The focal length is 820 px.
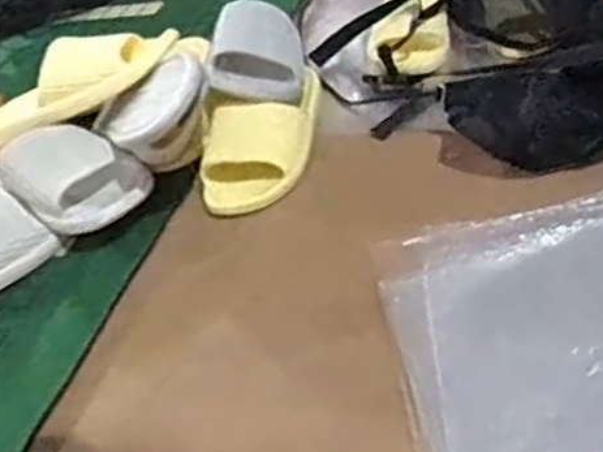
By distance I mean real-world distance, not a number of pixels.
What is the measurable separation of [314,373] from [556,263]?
0.21m

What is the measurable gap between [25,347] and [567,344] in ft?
1.48

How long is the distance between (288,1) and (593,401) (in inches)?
31.31

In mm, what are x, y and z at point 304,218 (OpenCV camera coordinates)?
(7, -9, 819)

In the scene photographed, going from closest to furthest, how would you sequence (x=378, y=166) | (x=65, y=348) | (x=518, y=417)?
(x=518, y=417) → (x=65, y=348) → (x=378, y=166)

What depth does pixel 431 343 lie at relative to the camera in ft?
2.12

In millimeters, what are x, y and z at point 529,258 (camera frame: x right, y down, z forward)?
(195, 29, 682)

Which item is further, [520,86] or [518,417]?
[520,86]

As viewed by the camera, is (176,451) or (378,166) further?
(378,166)

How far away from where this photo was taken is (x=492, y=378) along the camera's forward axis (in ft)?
2.00

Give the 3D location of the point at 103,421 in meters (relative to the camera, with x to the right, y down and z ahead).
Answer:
(-0.146, 0.149, 0.706)

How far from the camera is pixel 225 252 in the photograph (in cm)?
81.2

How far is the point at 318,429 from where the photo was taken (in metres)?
0.64

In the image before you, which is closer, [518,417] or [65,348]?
[518,417]

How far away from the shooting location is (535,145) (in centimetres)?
77.0

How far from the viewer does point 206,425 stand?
2.223 ft

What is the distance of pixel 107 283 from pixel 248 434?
0.23 meters

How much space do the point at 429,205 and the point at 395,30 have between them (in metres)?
0.28

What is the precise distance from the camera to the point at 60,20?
1265 mm

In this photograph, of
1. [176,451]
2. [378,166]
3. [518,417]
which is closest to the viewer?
[518,417]

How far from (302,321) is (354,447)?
140mm

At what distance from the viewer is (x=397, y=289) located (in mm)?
693

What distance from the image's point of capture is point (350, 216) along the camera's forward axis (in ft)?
2.64
